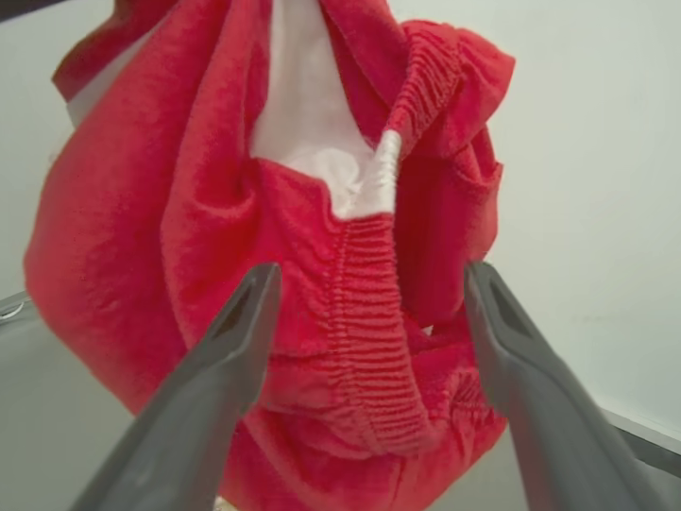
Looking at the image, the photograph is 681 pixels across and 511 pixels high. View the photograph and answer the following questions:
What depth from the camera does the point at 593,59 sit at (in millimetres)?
473

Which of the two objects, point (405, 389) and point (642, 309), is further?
point (642, 309)

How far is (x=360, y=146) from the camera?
0.440 ft

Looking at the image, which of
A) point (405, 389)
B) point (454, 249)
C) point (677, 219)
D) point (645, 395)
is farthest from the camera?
point (645, 395)

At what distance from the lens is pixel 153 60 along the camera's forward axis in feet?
0.41

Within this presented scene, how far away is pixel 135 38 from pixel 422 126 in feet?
0.27

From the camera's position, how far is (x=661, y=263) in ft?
1.62

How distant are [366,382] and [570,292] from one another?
54.7cm

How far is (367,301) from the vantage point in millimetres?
116

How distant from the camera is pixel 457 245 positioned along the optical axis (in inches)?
6.09

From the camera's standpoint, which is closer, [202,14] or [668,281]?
[202,14]

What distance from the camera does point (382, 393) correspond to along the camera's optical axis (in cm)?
11.7

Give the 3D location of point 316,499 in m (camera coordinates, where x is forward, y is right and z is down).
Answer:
(0.130, -0.007, 0.070)

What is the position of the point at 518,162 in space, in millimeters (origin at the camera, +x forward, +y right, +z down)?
(565, 225, -118)

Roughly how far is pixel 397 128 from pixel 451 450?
0.10 meters

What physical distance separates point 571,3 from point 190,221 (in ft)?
1.71

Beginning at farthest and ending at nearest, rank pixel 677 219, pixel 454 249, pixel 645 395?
pixel 645 395 > pixel 677 219 > pixel 454 249

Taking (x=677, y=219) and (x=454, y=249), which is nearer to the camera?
(x=454, y=249)

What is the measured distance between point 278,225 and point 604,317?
56.6cm

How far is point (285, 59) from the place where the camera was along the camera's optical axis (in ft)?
0.43

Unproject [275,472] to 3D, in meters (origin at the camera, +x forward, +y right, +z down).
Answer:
(0.135, -0.019, 0.064)

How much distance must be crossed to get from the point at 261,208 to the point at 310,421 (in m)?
0.06

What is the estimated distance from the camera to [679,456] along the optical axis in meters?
0.53
